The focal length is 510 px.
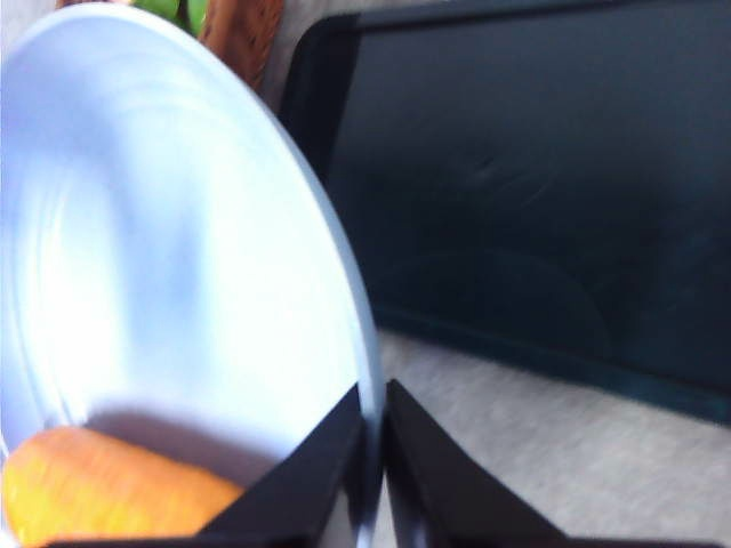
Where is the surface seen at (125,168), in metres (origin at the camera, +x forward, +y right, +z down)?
(0.165, -0.079, -0.033)

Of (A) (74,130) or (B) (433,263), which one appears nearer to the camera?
(A) (74,130)

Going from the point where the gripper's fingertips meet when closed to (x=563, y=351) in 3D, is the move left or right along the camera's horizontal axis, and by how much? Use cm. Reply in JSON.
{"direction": "right", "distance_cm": 7.2}

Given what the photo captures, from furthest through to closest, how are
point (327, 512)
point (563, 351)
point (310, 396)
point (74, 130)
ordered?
1. point (563, 351)
2. point (74, 130)
3. point (310, 396)
4. point (327, 512)

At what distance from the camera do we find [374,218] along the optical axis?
0.258 meters

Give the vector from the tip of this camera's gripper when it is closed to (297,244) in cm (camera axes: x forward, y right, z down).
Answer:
(0.9, -2.1, -3.7)

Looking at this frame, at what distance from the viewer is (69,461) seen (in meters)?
0.157

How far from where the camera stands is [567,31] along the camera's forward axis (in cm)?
21.9

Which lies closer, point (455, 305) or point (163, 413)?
point (163, 413)

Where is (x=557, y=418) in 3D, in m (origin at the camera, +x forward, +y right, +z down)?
(0.199, 0.071, 0.056)

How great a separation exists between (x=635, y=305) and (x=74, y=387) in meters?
0.209

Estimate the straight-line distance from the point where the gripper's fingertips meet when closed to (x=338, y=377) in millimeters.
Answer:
12

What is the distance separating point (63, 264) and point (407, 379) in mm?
147

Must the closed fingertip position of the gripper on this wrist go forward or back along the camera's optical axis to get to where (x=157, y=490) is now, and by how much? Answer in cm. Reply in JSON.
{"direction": "forward", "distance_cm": 2.0}

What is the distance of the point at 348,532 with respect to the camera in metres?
0.090

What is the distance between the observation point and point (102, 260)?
0.182m

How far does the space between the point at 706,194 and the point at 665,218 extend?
1.5 centimetres

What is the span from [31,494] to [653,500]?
0.657 feet

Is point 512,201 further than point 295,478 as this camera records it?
Yes

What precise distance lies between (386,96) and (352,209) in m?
0.061

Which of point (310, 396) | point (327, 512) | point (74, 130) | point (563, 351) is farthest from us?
point (563, 351)

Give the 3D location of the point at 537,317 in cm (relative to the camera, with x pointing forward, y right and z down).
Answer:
(20.6, 6.5, 1.8)

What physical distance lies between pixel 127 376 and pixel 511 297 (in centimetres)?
14.9

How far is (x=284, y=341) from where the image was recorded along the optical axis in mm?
140

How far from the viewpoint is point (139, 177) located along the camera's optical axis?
16.3 centimetres

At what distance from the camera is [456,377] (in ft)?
0.736

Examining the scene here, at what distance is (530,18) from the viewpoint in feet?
0.751
